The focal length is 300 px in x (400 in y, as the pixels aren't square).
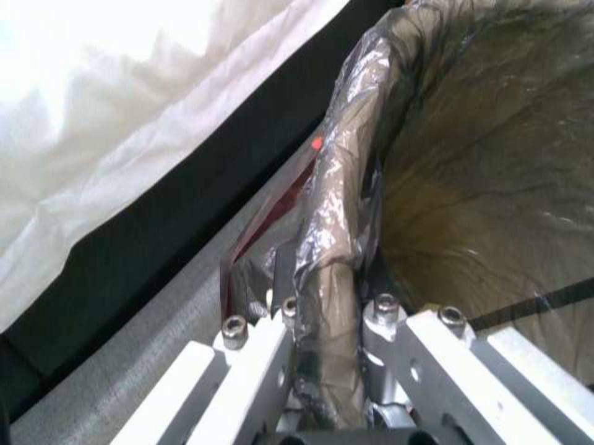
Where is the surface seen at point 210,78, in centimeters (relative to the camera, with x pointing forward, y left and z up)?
(23.4, 6.5, 8.3)

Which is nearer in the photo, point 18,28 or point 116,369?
point 18,28

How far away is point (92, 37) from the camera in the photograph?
161mm

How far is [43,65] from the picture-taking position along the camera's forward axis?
147mm

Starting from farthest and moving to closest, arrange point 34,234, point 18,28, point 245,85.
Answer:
1. point 245,85
2. point 34,234
3. point 18,28

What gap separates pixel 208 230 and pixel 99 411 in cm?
15.5

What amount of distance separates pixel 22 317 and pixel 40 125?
4.39 inches

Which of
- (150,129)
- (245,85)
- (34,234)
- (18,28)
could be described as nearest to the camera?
(18,28)

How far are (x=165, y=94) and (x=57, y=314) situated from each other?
0.145 metres

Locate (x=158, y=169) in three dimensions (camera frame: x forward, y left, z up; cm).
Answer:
(22.5, 10.1, 3.0)

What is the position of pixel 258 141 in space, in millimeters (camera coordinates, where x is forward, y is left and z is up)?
(355, 42, 71)

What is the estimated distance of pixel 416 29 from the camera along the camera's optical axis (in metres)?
0.132

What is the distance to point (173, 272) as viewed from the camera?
31.6cm

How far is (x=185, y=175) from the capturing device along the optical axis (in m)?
0.274

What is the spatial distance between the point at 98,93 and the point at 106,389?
0.196 m

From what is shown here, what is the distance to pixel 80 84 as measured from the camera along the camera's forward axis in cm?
16.1

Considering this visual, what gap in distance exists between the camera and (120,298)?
0.268 metres

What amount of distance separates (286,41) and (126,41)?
150 mm

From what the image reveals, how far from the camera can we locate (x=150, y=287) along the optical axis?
29.2 cm

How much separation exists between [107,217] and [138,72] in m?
0.076

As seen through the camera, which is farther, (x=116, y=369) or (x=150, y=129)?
(x=116, y=369)

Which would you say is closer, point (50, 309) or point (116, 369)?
point (50, 309)

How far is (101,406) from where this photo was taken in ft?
0.853
